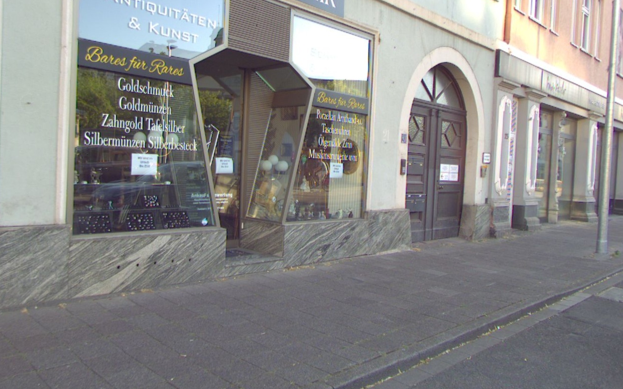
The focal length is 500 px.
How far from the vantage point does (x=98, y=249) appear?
4.48 meters

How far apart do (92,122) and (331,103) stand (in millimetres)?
5692

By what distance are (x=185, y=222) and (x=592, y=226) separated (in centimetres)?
1200

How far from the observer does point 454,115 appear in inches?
402

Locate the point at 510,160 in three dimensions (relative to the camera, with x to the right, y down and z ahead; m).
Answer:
(4.20, -0.71, 11.25)

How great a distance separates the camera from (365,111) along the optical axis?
303 inches

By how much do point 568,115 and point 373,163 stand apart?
9.08 metres

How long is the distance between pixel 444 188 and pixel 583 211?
8.13 m

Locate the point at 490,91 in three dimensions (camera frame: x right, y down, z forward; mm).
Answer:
(3641, -2041, 10715)

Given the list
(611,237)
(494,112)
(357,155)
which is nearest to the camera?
(357,155)

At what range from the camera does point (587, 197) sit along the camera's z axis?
1607 cm

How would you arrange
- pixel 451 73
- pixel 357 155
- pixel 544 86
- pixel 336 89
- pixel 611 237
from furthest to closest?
pixel 544 86 > pixel 611 237 > pixel 451 73 > pixel 336 89 > pixel 357 155

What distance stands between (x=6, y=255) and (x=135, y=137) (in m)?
1.55

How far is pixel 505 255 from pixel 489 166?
8.58 feet

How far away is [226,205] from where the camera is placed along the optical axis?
22.5 ft

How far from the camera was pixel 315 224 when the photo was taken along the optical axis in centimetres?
680

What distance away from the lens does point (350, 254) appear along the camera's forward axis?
7496mm

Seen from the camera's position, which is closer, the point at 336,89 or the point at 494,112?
the point at 336,89

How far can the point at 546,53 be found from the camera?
1279 centimetres

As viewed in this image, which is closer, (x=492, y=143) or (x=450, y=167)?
(x=450, y=167)

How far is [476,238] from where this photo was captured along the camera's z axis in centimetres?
1035

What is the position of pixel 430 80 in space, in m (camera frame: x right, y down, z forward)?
(2.19, -2.04, 9.57)

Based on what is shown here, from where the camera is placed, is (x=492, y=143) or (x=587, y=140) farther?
(x=587, y=140)
